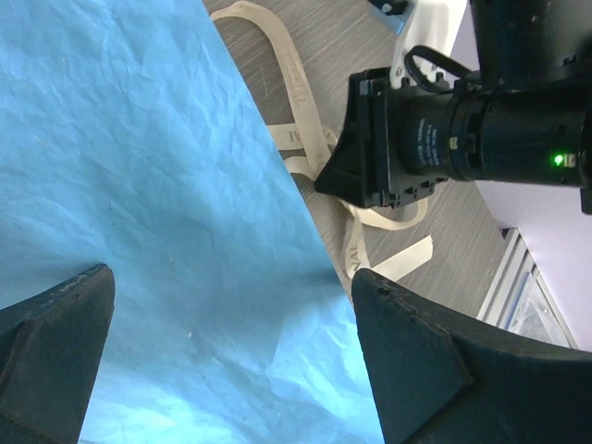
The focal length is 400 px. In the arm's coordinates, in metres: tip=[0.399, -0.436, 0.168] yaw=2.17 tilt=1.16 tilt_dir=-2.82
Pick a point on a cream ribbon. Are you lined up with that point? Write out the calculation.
Cream ribbon: at (304, 134)
Going straight down, the gripper lands at: (117, 288)
Gap right in the picture ~ 0.165 m
Gap up in the picture ~ 0.148 m
Picture right, in the arm's axes = (cos(yaw), sin(yaw)) = (cos(2.17), sin(2.17)) = (-0.564, 0.826)
Picture up, in the arm's axes = (-sin(yaw), cos(yaw)) = (-0.826, -0.564)
Move = gap right * picture right + gap up * picture up = 0.165 * (-0.564, 0.826) + 0.148 * (-0.826, -0.564) = (-0.215, 0.053) m
Goal = tip + move = (0.399, -0.436) + (-0.215, 0.053) = (0.184, -0.383) m
Distance to move = sqrt((-0.215)**2 + 0.053**2) = 0.221 m
Lined up (within 0.02 m)? 0.221 >= 0.02, so no
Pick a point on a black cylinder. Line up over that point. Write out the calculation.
Black cylinder: at (536, 34)
Going straight down, the gripper lands at: (117, 288)
Gap right in the picture ~ 0.120 m
Gap up in the picture ~ 0.108 m
Picture right, in the arm's axes = (cos(yaw), sin(yaw)) = (cos(2.17), sin(2.17)) = (-0.564, 0.826)
Picture up, in the arm's axes = (-sin(yaw), cos(yaw)) = (-0.826, -0.564)
Move = gap right * picture right + gap up * picture up = 0.120 * (-0.564, 0.826) + 0.108 * (-0.826, -0.564) = (-0.157, 0.038) m
Goal = tip + move = (0.399, -0.436) + (-0.157, 0.038) = (0.242, -0.398) m
Distance to move = sqrt((-0.157)**2 + 0.038**2) = 0.162 m
Lined up before the move (within 0.02 m)? 0.162 >= 0.02, so no
